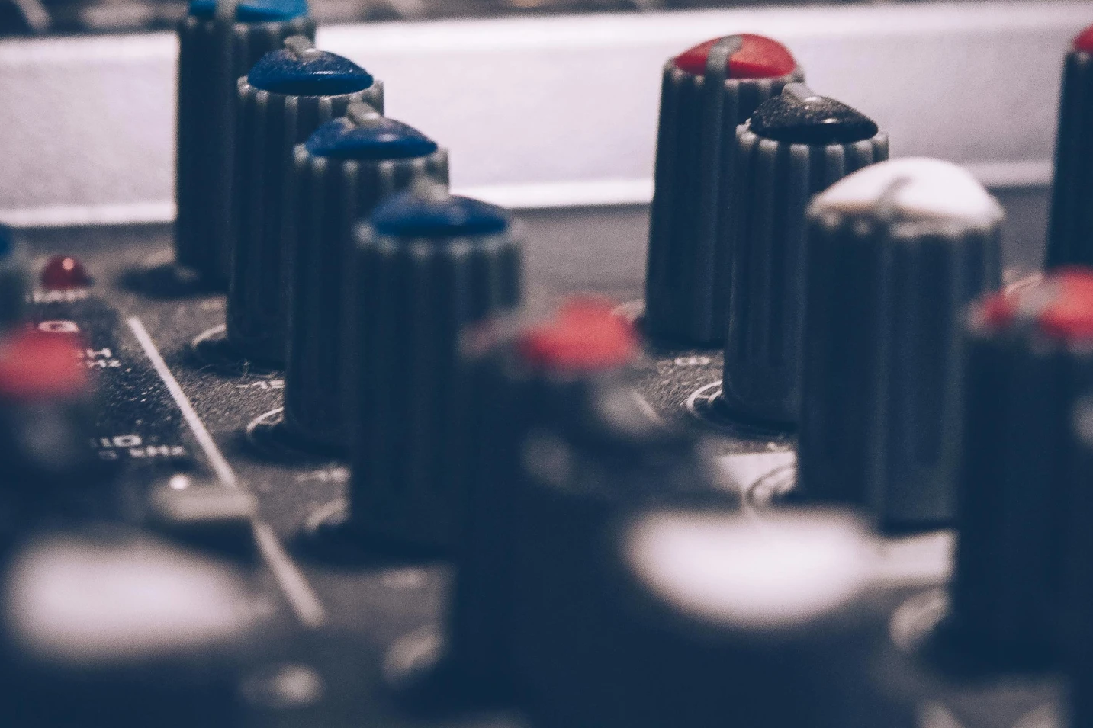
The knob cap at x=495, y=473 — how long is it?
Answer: 0.018 meters.
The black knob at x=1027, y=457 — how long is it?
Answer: 0.019 meters.
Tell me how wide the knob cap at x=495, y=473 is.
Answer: 0.008 meters.
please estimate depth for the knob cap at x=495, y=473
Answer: 0.169 meters.
